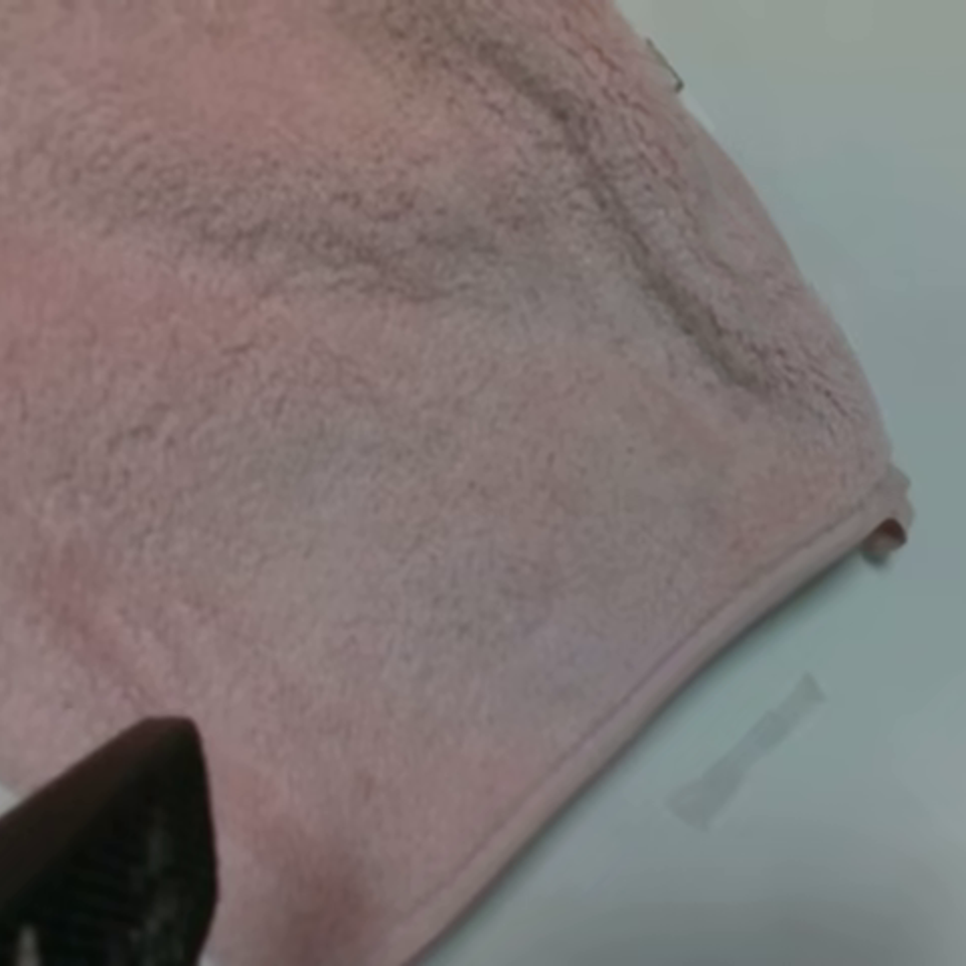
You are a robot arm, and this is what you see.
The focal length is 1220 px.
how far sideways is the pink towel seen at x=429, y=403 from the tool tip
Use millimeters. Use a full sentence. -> The off-center distance of the pink towel seen at x=429, y=403 from the gripper centerline is 35 millimeters left.
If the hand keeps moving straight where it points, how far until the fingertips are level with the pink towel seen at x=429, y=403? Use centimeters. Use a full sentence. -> Ignoring sideways offset, the pink towel seen at x=429, y=403 is ahead of the fingertips along the gripper's axis by 10 centimeters.
